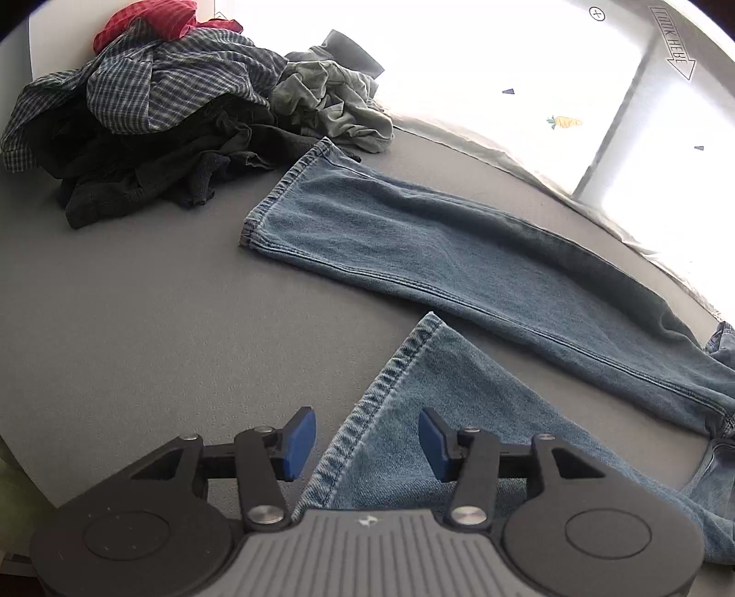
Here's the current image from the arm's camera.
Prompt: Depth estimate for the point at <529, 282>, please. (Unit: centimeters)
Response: 36.3 centimeters

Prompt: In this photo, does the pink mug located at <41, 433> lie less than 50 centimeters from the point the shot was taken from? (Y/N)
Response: There isn't a pink mug in this view.

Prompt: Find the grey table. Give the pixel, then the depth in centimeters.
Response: <138, 321>, 24.1 centimeters

